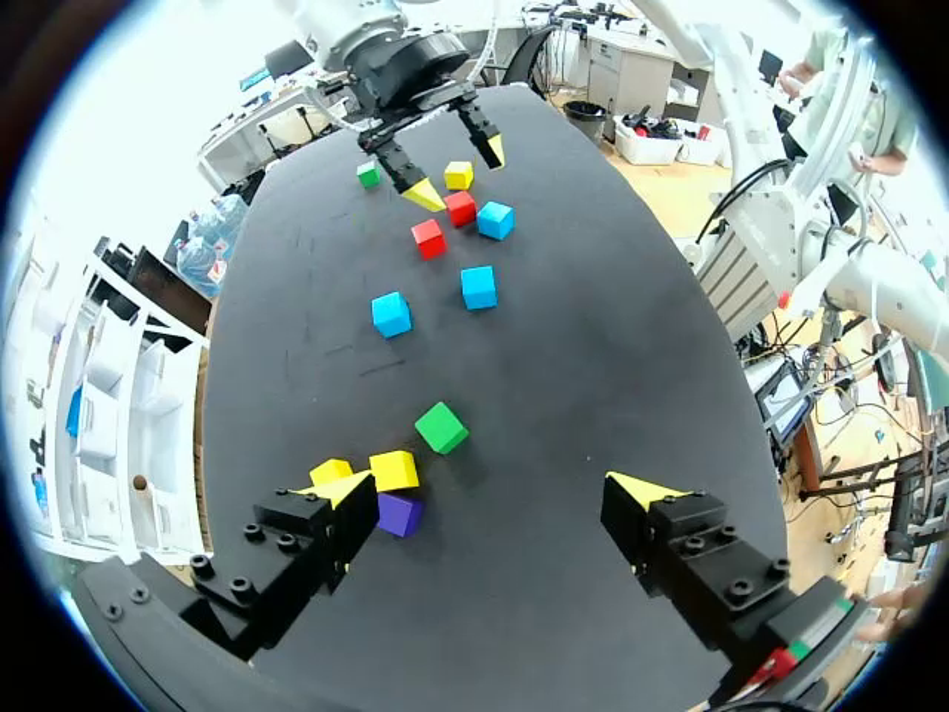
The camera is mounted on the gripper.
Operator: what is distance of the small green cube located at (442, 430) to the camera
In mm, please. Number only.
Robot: 246
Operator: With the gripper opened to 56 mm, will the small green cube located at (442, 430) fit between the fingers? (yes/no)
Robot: Yes
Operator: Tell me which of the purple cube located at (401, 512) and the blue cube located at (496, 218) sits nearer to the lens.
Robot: purple cube
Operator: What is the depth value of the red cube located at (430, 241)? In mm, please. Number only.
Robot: 323
